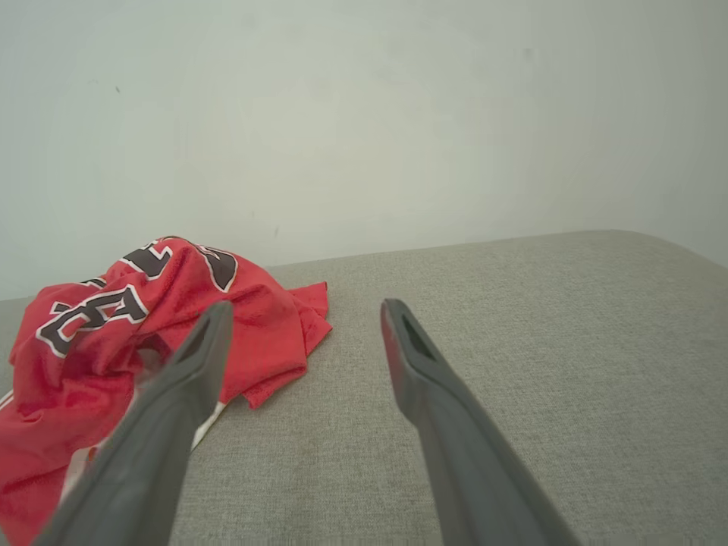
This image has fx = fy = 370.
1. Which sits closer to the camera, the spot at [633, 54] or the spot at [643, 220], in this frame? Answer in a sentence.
For the spot at [633, 54] versus the spot at [643, 220], closer to the camera is the spot at [633, 54].
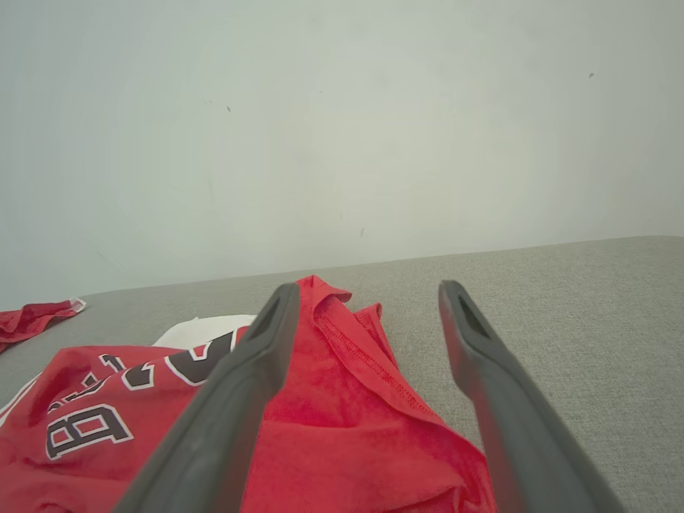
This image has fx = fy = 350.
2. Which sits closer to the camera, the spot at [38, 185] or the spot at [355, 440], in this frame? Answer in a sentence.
For the spot at [38, 185] versus the spot at [355, 440], closer to the camera is the spot at [355, 440].
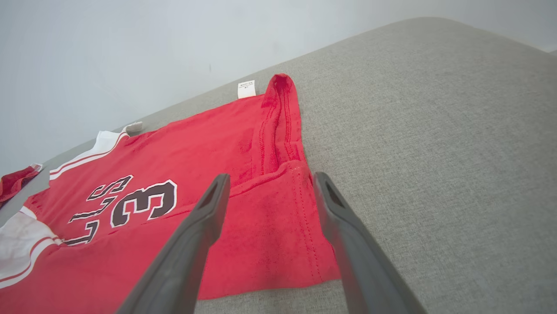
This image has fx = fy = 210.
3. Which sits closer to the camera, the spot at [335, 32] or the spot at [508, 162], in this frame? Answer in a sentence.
For the spot at [335, 32] versus the spot at [508, 162], closer to the camera is the spot at [508, 162].
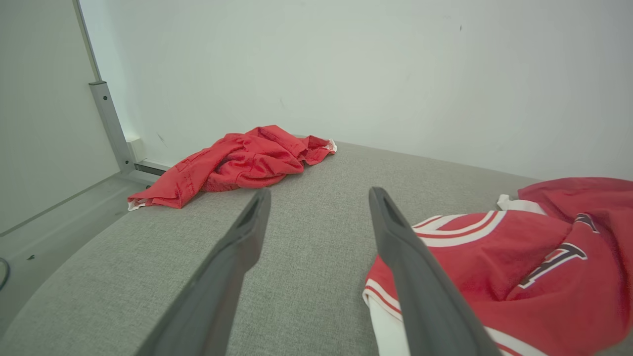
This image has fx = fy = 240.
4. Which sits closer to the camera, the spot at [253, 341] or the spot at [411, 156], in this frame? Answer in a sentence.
For the spot at [253, 341] versus the spot at [411, 156], closer to the camera is the spot at [253, 341].
